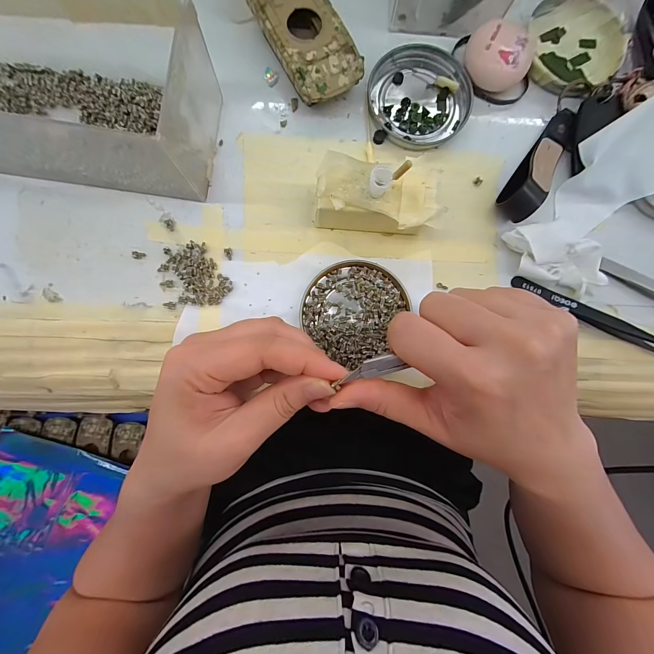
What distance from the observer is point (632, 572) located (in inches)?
8.29

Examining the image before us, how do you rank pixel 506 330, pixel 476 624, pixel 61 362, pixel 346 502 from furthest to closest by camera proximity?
1. pixel 346 502
2. pixel 61 362
3. pixel 476 624
4. pixel 506 330

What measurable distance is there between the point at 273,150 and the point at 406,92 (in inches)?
4.60

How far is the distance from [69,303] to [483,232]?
31.3 centimetres

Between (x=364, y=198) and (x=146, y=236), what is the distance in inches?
6.31

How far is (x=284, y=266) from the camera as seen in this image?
8.77 inches

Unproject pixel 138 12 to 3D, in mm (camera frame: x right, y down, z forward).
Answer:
(-109, -182, 172)

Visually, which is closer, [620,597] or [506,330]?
[506,330]

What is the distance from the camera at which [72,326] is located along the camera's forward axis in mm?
209

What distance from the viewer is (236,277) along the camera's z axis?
0.220 meters

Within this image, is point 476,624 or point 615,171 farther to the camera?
point 615,171

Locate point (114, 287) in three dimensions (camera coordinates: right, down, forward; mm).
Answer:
(-155, -29, 217)

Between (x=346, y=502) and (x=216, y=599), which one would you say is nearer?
(x=216, y=599)

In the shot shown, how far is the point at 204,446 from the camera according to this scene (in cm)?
14.3

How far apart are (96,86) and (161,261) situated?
5.39 inches

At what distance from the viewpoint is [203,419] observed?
0.472 feet

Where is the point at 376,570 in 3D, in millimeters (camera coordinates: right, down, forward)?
(31, 152, 186)

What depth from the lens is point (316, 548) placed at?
20.2cm

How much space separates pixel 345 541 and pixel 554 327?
0.618 ft

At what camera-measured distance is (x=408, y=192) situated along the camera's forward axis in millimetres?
196

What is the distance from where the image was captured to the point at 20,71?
0.218 metres

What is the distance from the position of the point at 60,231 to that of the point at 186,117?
0.410 ft

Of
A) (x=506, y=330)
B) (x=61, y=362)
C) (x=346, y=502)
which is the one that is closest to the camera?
(x=506, y=330)
